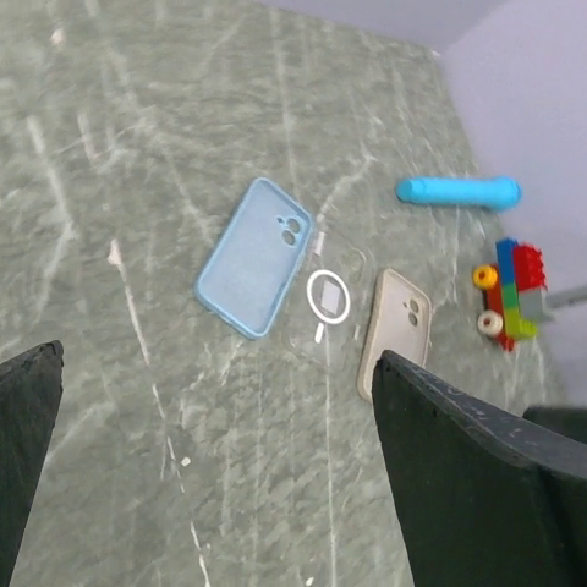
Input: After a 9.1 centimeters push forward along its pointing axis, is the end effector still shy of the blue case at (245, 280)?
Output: Yes
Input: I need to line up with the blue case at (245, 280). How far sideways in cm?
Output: right by 1.0
